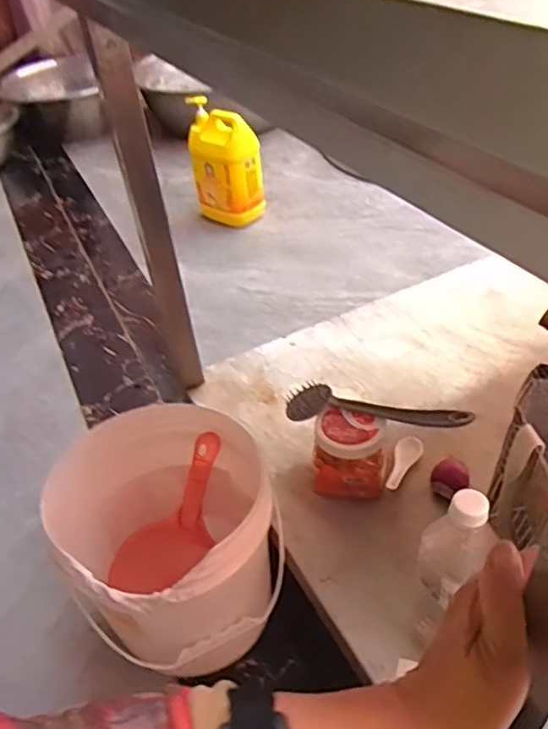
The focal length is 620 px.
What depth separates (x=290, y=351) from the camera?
1064 millimetres

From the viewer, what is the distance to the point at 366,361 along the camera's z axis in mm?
1005

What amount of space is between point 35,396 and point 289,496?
70.6 centimetres

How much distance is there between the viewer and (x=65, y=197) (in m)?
2.122

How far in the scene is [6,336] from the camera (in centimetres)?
142.2

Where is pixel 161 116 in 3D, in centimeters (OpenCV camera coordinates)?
(-42.7, -93.4, 243.3)

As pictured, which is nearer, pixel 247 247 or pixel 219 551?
pixel 219 551

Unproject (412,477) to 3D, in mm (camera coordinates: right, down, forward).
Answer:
(187, 155, 823)

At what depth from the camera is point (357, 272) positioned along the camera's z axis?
1663mm

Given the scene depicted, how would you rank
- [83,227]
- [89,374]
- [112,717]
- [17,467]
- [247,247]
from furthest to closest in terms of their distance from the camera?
[83,227] > [247,247] > [89,374] > [17,467] > [112,717]

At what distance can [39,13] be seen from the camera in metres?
2.482

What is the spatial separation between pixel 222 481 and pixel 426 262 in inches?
37.36

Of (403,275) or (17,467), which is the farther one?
(403,275)

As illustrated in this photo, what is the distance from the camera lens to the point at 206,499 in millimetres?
830

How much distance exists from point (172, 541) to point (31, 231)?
1295mm

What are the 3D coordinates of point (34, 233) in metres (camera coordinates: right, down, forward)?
(-0.682, -0.367, 1.781)

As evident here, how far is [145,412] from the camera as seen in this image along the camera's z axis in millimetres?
775

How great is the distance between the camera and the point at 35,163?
7.104ft

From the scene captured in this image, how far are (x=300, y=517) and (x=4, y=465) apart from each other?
64.1 centimetres

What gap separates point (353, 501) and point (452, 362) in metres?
0.307

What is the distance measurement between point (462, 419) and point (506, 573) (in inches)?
17.81

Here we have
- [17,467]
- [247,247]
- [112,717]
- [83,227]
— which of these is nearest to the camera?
[112,717]

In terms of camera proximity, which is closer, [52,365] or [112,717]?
[112,717]
